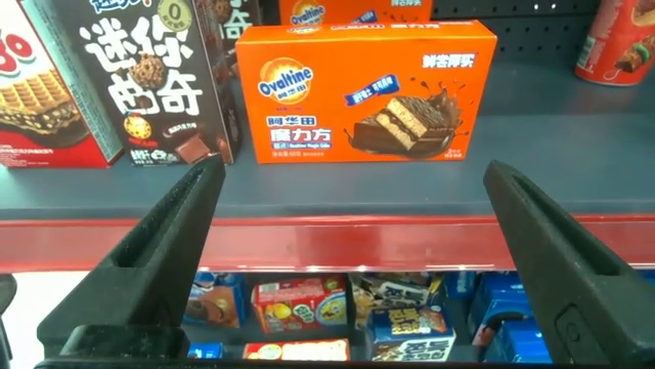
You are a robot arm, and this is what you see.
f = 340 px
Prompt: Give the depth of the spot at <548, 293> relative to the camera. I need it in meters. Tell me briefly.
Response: Around 0.087 m.

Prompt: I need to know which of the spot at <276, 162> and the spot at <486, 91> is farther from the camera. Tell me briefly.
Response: The spot at <486, 91>, by depth.

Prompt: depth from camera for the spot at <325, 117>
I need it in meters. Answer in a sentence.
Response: That's 0.258 m.

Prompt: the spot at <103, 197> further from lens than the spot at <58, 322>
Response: yes

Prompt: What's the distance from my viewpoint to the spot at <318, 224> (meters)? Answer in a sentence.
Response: It's roughly 0.231 m from the lens.

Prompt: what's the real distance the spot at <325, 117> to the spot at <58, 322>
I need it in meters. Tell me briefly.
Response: Around 0.216 m, point to point.

